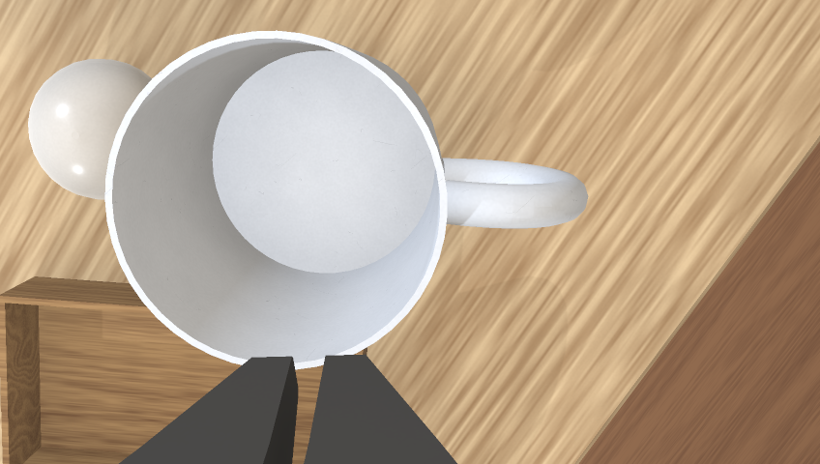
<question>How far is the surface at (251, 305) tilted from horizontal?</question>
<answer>89 degrees.</answer>
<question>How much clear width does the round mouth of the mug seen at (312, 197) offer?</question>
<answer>68 mm.</answer>
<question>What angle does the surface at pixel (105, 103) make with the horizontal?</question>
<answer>35 degrees.</answer>
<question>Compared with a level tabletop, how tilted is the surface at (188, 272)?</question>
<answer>90 degrees.</answer>
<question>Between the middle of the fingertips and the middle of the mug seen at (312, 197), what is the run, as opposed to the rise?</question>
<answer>28 mm.</answer>
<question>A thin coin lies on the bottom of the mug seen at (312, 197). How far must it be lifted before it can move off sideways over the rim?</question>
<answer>77 mm.</answer>
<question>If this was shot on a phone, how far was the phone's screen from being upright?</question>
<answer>79 degrees.</answer>
